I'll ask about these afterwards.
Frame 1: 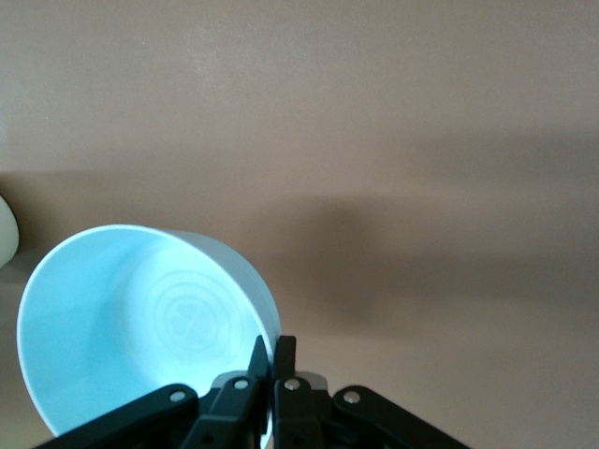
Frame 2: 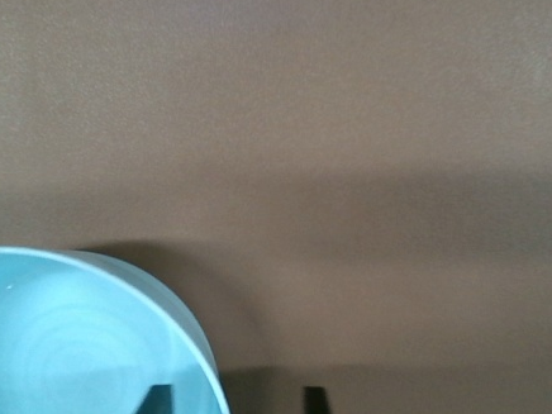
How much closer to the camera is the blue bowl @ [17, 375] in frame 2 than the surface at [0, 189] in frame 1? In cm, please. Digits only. 18.0
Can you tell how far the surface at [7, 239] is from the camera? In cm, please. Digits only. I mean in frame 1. 35.1
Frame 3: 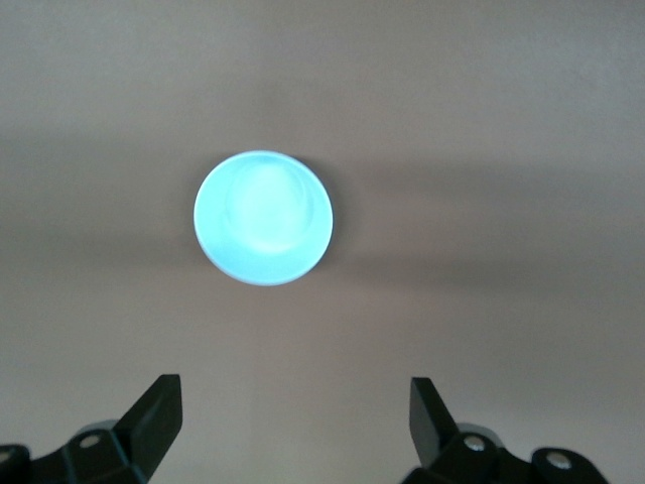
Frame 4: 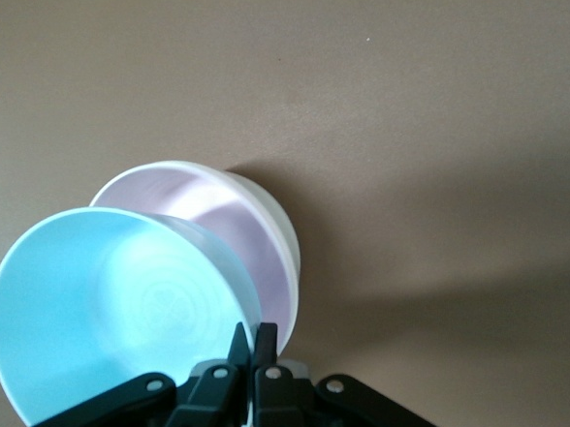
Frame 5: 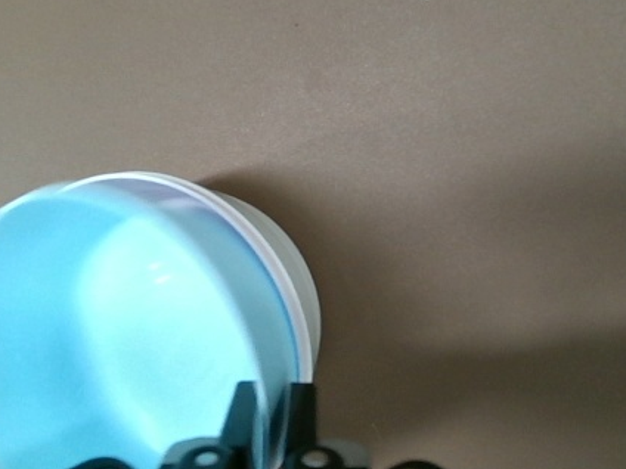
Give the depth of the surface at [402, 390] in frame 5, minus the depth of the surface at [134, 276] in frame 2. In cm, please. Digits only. 6.8
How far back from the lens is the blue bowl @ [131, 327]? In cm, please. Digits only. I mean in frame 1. 19.6
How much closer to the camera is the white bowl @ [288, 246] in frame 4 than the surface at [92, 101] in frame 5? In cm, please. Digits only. 3.4
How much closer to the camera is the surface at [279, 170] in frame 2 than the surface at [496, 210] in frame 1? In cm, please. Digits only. 9.1
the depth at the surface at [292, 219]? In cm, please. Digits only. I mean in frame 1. 29.1
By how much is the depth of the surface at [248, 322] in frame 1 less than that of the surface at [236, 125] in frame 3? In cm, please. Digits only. 16.5
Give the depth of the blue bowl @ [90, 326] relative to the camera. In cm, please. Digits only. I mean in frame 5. 21.1
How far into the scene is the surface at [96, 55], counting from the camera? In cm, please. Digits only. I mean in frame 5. 24.0
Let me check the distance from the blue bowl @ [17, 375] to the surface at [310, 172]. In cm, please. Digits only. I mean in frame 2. 12.8
